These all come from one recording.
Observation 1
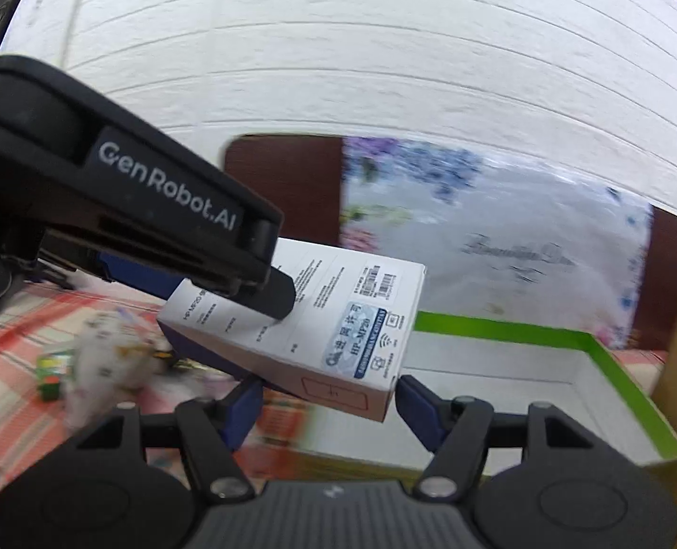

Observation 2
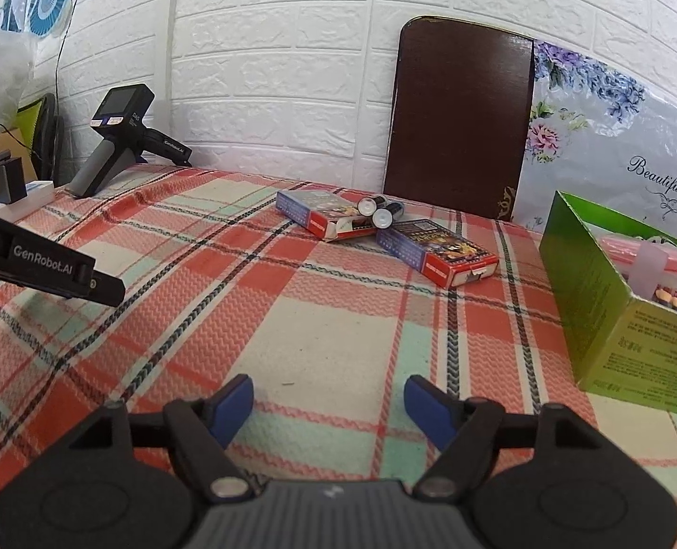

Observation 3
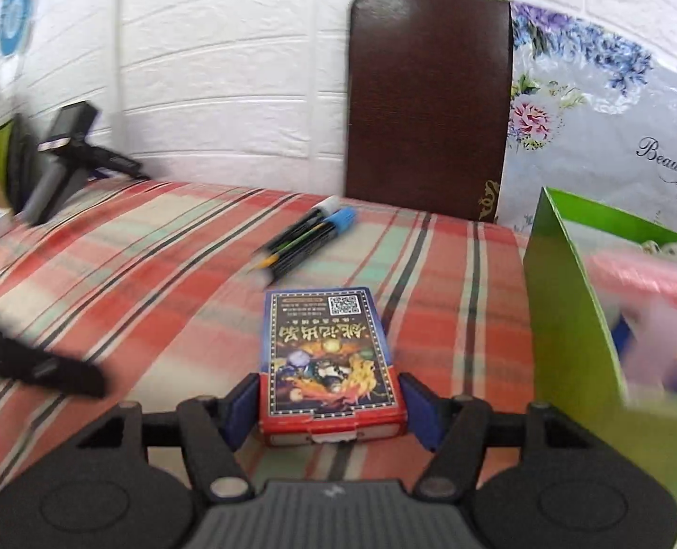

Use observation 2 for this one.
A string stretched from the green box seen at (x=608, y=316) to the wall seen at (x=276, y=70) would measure 18.6 inches.
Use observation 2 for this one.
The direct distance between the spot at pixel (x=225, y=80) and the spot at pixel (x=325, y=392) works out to 19.0 inches.
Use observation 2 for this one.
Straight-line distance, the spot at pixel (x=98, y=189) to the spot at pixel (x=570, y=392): 21.6 inches.
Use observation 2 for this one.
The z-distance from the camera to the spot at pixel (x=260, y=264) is 9.8 inches.
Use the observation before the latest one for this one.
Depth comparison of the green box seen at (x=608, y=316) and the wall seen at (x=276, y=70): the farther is the wall.
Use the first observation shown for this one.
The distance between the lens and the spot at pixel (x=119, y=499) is 1.7 inches.
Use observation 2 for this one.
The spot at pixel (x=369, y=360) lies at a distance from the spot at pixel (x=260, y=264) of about 4.6 inches.
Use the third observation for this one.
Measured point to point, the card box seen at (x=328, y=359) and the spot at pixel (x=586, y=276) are 4.5 inches apart.
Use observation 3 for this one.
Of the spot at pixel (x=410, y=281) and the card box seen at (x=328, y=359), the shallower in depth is the card box seen at (x=328, y=359).
